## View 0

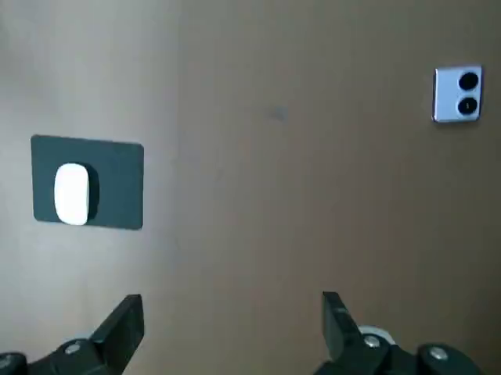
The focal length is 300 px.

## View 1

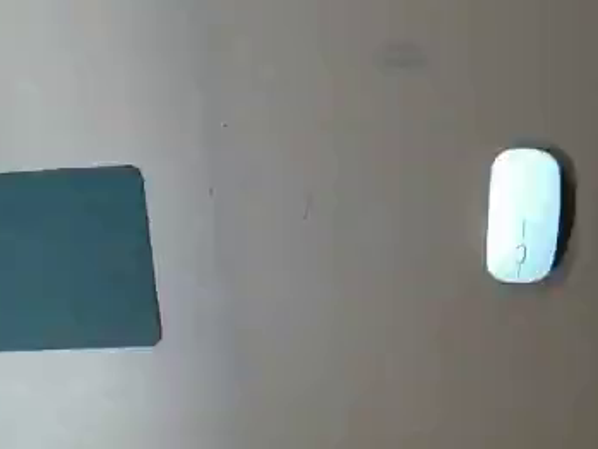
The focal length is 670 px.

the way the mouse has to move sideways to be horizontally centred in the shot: left.
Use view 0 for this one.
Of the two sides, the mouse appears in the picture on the left.
